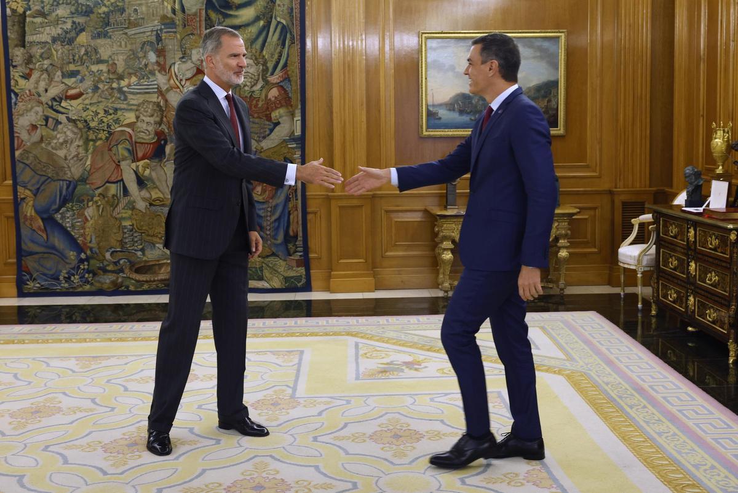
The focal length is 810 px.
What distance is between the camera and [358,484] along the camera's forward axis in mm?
3254

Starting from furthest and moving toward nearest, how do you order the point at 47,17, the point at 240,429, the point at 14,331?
1. the point at 47,17
2. the point at 14,331
3. the point at 240,429

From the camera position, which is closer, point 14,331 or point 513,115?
point 513,115

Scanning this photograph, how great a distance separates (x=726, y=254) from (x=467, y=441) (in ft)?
8.45

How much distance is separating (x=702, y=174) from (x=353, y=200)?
10.0 feet

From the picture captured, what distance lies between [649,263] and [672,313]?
759 millimetres

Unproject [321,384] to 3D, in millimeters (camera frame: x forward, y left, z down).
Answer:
(4672, 270, 792)

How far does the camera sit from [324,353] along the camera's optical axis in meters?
5.38

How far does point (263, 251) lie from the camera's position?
7.72m

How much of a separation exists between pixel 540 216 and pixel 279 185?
118 centimetres

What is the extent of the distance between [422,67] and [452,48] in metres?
0.34

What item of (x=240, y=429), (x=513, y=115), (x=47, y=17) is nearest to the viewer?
(x=513, y=115)

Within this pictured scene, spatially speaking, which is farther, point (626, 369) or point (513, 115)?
point (626, 369)

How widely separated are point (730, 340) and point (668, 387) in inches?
30.6

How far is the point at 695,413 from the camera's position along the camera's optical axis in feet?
13.4

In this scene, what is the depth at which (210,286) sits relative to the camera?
12.4ft

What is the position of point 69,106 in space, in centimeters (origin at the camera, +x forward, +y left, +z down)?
(758, 279, -131)

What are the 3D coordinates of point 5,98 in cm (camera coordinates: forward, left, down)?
(757, 338, -138)

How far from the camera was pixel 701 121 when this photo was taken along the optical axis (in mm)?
6828

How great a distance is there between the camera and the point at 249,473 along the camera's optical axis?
338 cm

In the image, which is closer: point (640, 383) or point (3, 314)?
point (640, 383)

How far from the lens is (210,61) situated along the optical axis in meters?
3.61

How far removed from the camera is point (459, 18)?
7.61 meters
